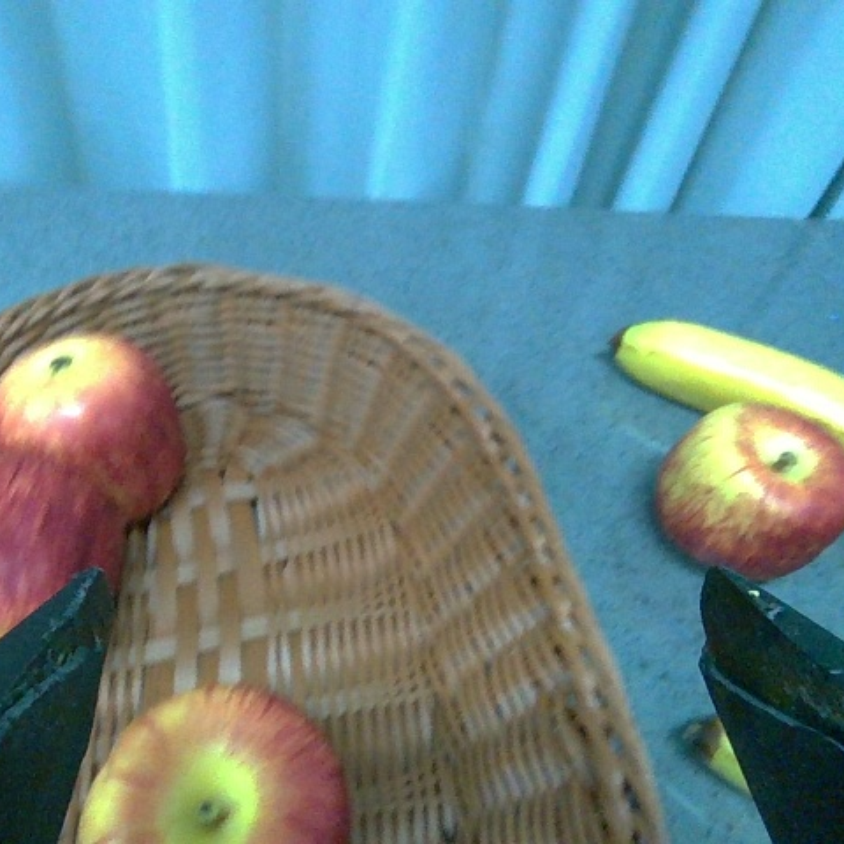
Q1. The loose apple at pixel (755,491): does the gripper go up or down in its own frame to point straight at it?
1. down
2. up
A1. 1

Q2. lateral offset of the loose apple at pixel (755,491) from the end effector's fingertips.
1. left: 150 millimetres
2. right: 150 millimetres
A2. 2

